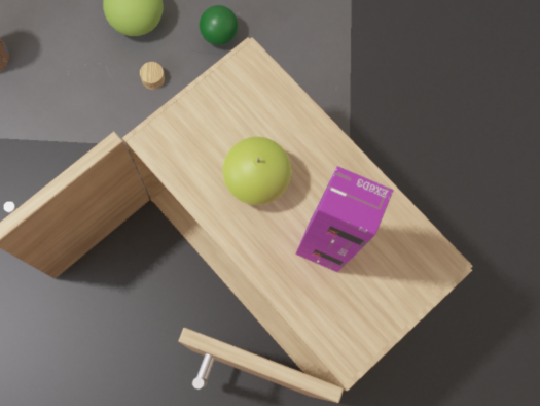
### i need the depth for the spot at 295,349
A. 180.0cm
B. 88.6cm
B

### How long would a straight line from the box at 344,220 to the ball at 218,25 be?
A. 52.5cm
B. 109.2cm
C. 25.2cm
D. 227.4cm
A

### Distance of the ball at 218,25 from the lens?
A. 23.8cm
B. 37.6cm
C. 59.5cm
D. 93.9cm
D

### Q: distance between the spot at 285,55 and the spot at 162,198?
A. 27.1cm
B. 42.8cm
A

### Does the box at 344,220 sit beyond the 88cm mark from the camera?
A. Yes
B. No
B

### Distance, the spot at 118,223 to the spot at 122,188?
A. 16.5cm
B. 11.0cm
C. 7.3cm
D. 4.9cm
B

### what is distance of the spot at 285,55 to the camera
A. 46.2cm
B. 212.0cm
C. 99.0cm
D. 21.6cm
C

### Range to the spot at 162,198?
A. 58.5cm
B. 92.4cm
B

